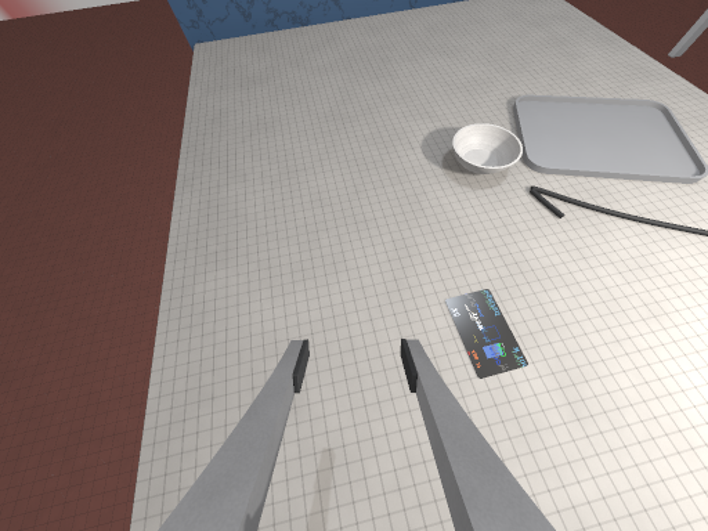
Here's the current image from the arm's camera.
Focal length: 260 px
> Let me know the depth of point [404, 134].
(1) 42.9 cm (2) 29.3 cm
1
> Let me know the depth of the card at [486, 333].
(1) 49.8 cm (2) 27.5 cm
2
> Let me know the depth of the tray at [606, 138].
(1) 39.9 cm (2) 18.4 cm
1
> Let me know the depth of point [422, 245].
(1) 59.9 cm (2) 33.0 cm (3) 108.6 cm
2
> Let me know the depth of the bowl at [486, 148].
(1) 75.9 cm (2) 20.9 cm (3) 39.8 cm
3
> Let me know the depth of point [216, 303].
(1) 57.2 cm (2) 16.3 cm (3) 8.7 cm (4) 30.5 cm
4
